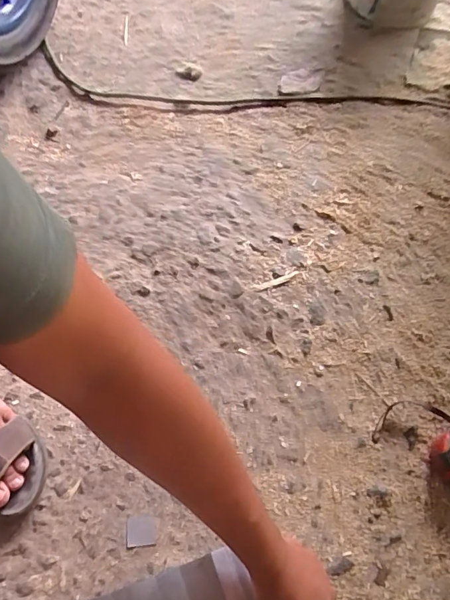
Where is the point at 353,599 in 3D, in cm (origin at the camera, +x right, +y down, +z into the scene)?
(14.3, 33.3, 45.1)

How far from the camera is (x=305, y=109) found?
2.642 ft

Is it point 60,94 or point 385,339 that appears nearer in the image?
point 385,339

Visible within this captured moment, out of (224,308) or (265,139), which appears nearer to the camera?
(224,308)

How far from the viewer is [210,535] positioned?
475mm

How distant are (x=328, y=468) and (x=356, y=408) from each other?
0.282 ft

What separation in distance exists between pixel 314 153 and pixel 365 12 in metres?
0.33

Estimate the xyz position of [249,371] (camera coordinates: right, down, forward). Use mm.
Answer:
(33, 101, 586)

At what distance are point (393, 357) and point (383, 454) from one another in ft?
0.43

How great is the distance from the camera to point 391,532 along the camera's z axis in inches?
19.26

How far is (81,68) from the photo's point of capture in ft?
2.85

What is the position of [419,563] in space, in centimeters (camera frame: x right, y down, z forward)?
(22.2, 30.4, 47.5)

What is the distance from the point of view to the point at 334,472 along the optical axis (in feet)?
1.71

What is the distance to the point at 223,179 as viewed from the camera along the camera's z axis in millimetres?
737

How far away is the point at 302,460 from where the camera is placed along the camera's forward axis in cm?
52.7

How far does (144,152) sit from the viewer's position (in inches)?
30.37

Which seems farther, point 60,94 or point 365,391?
point 60,94

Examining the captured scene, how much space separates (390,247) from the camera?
68.4cm

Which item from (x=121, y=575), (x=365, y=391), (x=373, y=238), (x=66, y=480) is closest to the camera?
(x=121, y=575)

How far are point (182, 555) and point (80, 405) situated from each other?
0.28m

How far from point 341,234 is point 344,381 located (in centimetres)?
22.7

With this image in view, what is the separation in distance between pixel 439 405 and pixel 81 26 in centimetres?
91.7

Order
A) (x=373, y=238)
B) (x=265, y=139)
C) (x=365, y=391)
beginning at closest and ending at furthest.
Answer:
(x=365, y=391)
(x=373, y=238)
(x=265, y=139)
